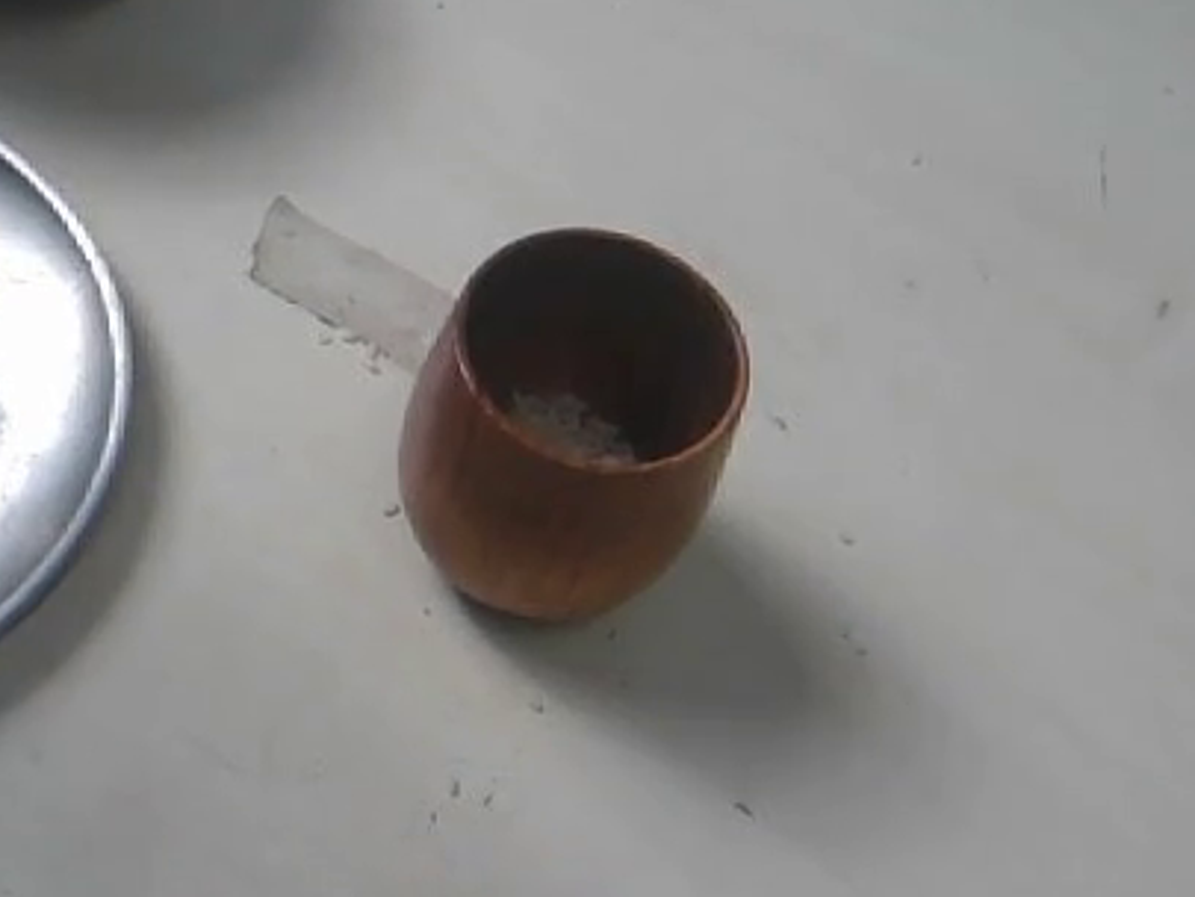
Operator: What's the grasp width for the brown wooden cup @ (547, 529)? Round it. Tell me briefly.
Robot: I'd put it at 0.07 m.
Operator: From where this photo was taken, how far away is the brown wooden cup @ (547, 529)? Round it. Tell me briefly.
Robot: It's 0.31 m away.
